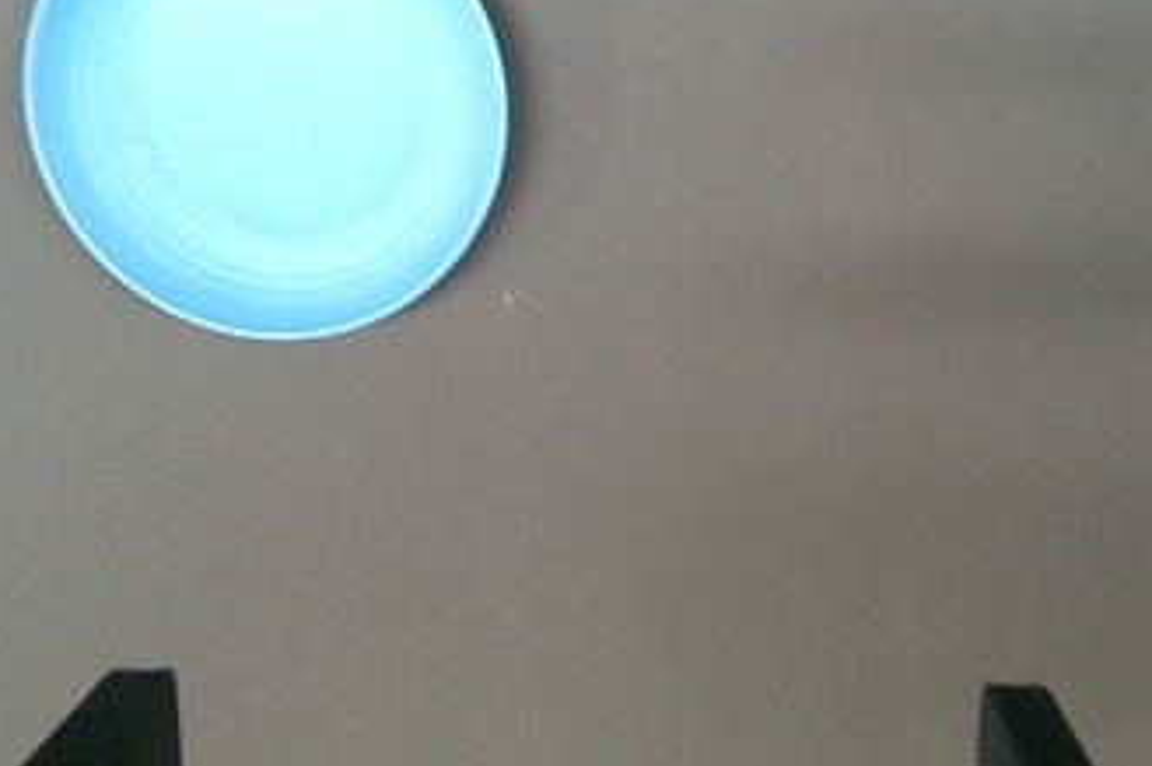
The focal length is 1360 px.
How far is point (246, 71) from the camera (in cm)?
57.3
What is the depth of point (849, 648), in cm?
64.0
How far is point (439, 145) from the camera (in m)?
0.573
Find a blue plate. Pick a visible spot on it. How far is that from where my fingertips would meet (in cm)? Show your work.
Where the fingertips would meet: at (580, 762), depth ≈ 16.4 cm
Blue plate: at (260, 57), depth ≈ 57.1 cm
Ahead = object depth - fingertip depth = 57.1 - 16.4 = 40.7 cm
Right of the fingertips ≈ -16.0 cm
Down from the fingertips ≈ -14.3 cm
Distance = √(ahead² + right² + down²) = √(40.7² + (-16.0)² + (-14.3)²) = 46.0 cm
